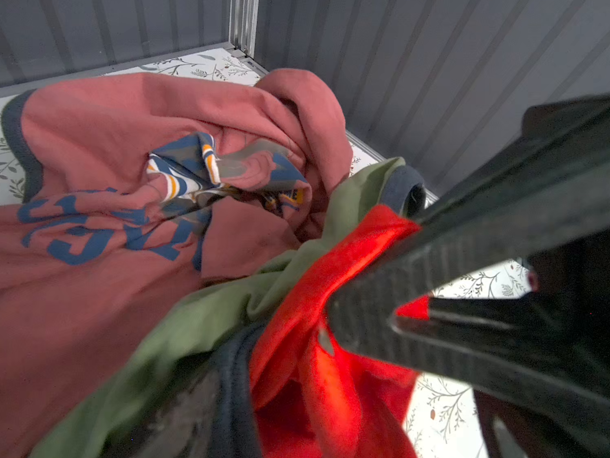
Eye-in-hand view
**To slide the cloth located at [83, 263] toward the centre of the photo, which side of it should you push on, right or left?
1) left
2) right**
1

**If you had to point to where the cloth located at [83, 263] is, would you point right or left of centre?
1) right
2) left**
2

